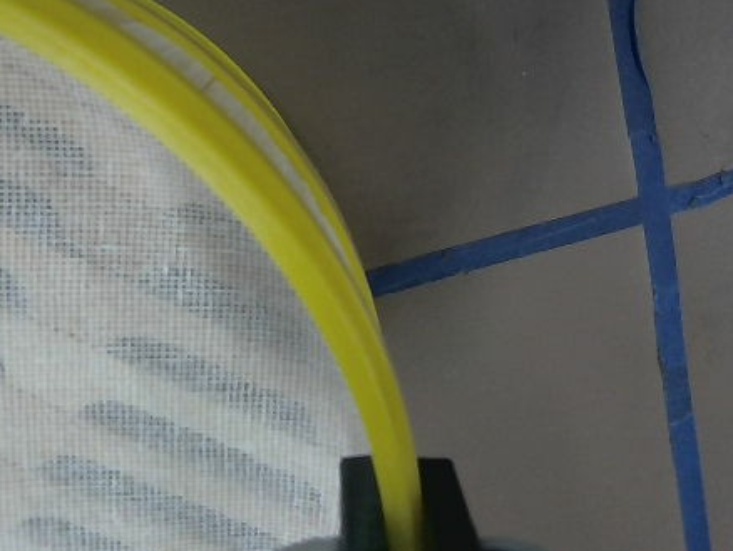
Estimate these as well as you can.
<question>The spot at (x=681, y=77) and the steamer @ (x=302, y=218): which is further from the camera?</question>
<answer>the spot at (x=681, y=77)</answer>
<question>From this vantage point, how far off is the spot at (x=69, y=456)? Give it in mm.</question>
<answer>170 millimetres</answer>
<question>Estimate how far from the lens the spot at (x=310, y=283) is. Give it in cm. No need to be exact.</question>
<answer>12 centimetres</answer>
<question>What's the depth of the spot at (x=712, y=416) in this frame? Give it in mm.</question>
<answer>298 millimetres</answer>
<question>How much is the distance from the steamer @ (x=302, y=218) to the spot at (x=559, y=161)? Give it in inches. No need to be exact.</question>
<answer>6 inches</answer>
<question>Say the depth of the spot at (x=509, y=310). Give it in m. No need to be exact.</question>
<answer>0.27 metres</answer>
